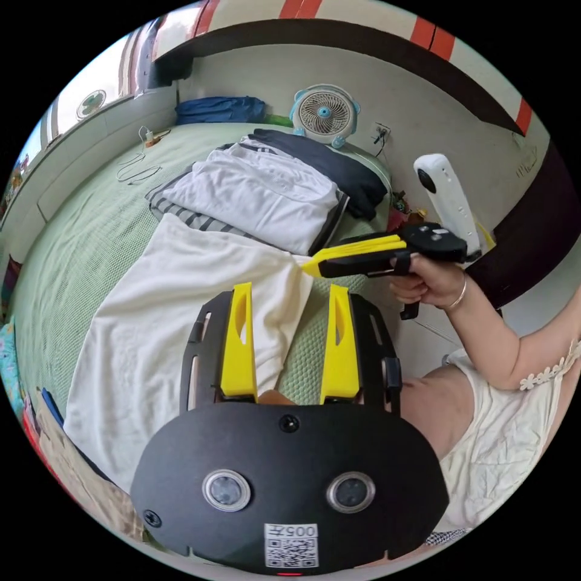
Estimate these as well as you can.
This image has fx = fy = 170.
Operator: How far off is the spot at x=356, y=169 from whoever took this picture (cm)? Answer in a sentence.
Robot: Judging by eye, the spot at x=356, y=169 is 47.3cm from the camera.
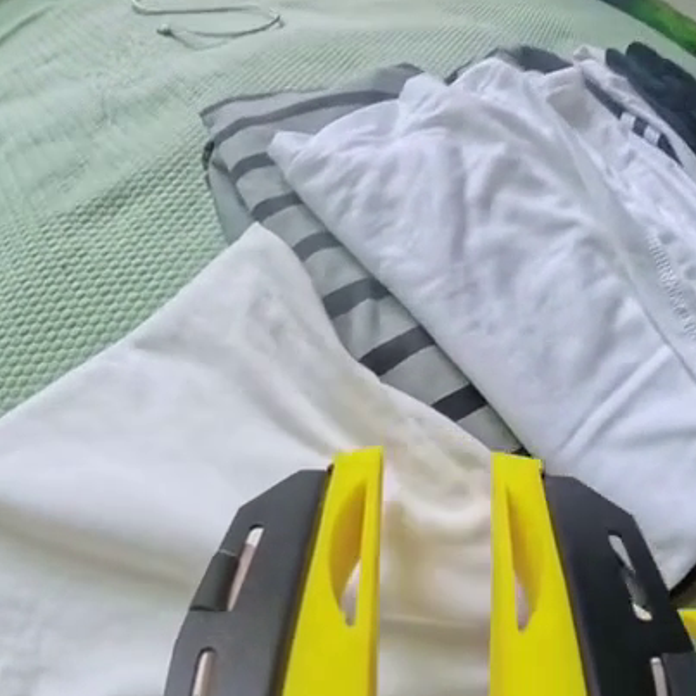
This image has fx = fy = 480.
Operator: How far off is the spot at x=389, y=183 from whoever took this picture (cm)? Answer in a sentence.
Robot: Judging by eye, the spot at x=389, y=183 is 28.4cm from the camera.
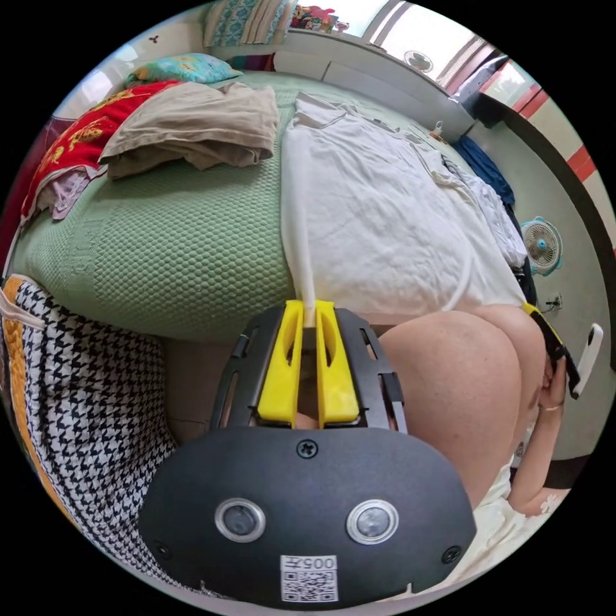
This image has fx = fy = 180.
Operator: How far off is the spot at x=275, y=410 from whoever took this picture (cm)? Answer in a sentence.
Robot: Judging by eye, the spot at x=275, y=410 is 6.3cm from the camera.
